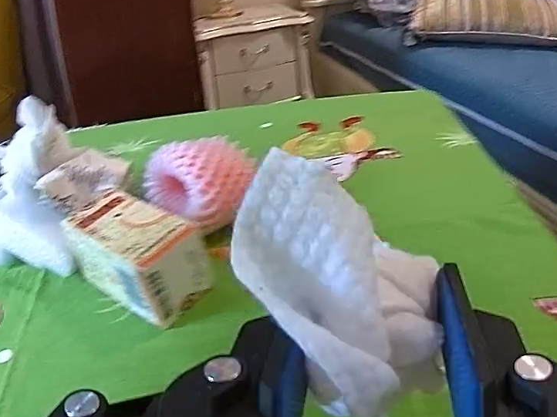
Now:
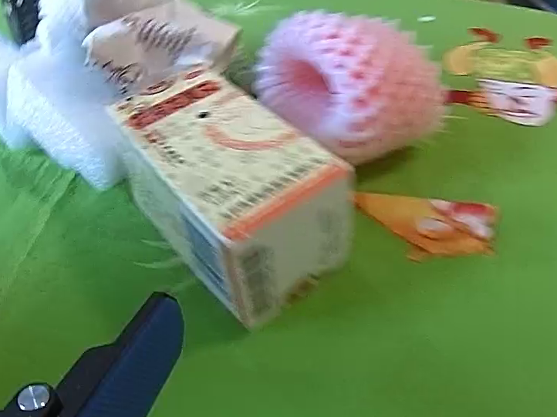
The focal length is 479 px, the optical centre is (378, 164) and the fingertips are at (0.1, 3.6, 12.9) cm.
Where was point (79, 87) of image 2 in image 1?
[39, 214]
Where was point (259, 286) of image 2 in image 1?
[161, 296]
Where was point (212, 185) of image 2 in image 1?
[128, 247]
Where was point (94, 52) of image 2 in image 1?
[46, 190]
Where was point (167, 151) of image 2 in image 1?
[101, 236]
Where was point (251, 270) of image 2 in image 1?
[155, 285]
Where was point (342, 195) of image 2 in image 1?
[197, 241]
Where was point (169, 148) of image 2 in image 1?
[102, 235]
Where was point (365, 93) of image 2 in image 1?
[205, 186]
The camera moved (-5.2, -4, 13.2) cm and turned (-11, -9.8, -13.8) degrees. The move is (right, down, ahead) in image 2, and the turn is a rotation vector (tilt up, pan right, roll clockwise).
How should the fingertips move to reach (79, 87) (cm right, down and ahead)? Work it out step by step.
Same point in image 1: (39, 214)
Lens distortion: too large to triangulate
Depth by eye ≈ 19.6 cm
Right of the camera ≈ -14.5 cm
Down from the camera ≈ -3.7 cm
Offset = (right, down, depth) - fingertips = (-14.5, -3.7, 19.6) - (0.1, 3.6, 12.9) = (-14.6, -7.3, 6.7) cm
Between the fingers? no
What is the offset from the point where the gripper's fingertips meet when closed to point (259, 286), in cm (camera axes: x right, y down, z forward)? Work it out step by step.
Same point in image 1: (161, 296)
Lens distortion: large, but it mostly cancels out here
Corrected for the turn = (161, 296) rotated by (11, 9.8, 13.8) degrees = (245, 156)
Parallax in y = 156 - 286 = -130 px
Pixels from centre = 156 - 164 = -8 px
Depth = (focal length × move down - pixels from centre × move ahead) / parallax = (479 × (-4) - (-8) × 13.2) / (-130) = (-1916 - (-105.6)) / (-130) = -1810.4 / (-130) = 13.9 cm
Right of the camera ≈ -3.6 cm
Down from the camera ≈ 3.7 cm
Offset = (right, down, depth) - fingertips = (-3.6, 3.7, 13.9) - (0.1, 3.6, 12.9) = (-3.7, 0.1, 1.0) cm
Between the fingers? maybe
